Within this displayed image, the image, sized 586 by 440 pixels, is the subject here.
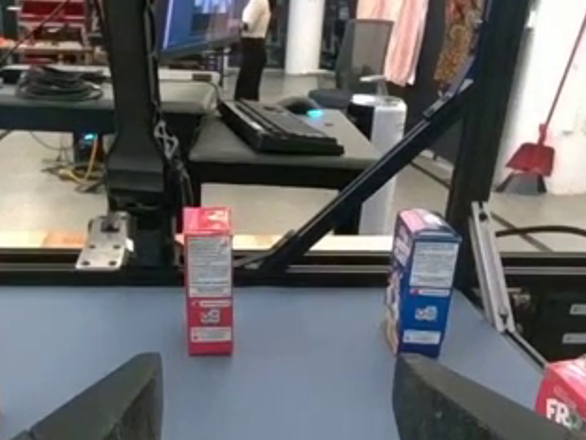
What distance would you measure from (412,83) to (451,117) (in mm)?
4337

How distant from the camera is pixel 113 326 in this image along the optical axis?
0.580m

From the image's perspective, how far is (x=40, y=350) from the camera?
52.5 centimetres

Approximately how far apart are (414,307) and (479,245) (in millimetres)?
179

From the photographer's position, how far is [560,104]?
413.7 cm

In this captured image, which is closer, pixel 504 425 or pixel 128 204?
pixel 504 425

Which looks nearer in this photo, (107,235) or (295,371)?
(295,371)

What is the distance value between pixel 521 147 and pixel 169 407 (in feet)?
13.419

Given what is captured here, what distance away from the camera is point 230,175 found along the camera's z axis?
1.064 metres

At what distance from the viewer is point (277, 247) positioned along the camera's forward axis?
70.6 centimetres

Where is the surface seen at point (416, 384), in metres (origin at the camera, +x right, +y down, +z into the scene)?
(0.019, 0.026, 0.095)

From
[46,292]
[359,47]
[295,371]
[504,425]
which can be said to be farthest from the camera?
[359,47]

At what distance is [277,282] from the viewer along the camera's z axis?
0.707m

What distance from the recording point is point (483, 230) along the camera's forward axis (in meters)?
0.709

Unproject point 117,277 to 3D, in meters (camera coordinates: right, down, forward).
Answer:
(-0.199, 0.065, 0.668)

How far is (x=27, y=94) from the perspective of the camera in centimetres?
103.9

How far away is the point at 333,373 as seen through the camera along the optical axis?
542 mm

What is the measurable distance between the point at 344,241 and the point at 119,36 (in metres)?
0.399

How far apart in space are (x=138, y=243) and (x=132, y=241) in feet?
0.144

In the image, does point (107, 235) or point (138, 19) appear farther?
point (107, 235)

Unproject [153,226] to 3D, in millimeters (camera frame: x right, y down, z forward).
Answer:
(-159, 8, 676)

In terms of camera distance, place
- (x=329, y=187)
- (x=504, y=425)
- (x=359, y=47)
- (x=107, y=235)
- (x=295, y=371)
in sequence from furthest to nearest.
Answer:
(x=359, y=47) > (x=329, y=187) > (x=107, y=235) > (x=295, y=371) > (x=504, y=425)

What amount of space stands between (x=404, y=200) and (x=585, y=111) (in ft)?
5.160
